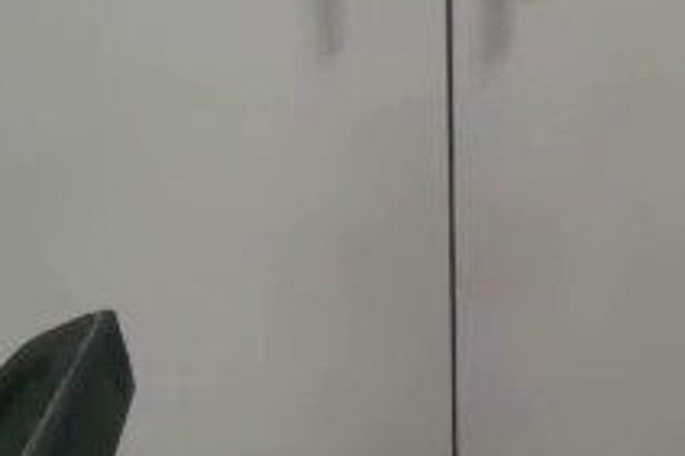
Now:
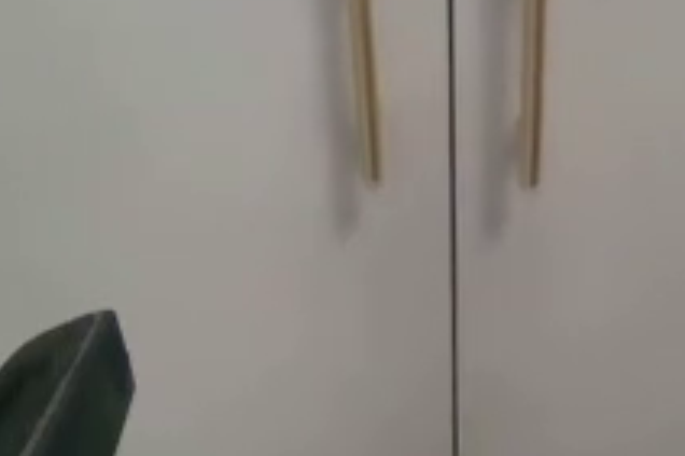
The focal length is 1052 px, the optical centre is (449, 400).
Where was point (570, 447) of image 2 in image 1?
[580, 326]
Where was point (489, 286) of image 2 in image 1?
[491, 128]
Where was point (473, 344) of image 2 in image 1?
[473, 200]
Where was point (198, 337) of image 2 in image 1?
[168, 196]
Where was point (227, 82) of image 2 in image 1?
out of view
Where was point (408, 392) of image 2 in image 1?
[401, 261]
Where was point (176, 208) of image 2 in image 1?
[140, 35]
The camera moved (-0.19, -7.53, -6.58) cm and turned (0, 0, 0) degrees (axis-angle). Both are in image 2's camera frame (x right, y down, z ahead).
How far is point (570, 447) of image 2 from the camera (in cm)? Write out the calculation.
Same point in image 1: (580, 326)
Lens distortion: small
Corrected for the turn = (580, 326) rotated by (0, 0, 0) degrees = (580, 326)
Disparity in y = 326 - 447 = -121 px
Pixels from centre = 326 - 400 = -74 px
Depth = (focal length * move down - pixels from centre * move ahead) / disparity = (1052 * (-7.53) - (-74) * (-6.58)) / (-121) = (-7921.56 - 486.92) / (-121) = -8408.48 / (-121) = 69.5 cm
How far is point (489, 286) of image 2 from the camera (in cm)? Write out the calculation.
Same point in image 1: (491, 128)
Lens distortion: small
Corrected for the turn = (491, 128) rotated by (0, 0, 0) degrees = (491, 128)
Disparity in y = 128 - 286 = -158 px
Pixels from centre = 128 - 400 = -272 px
Depth = (focal length * move down - pixels from centre * move ahead) / disparity = (1052 * (-7.53) - (-272) * (-6.58)) / (-158) = (-7921.56 - 1789.76) / (-158) = -9711.32 / (-158) = 61.5 cm
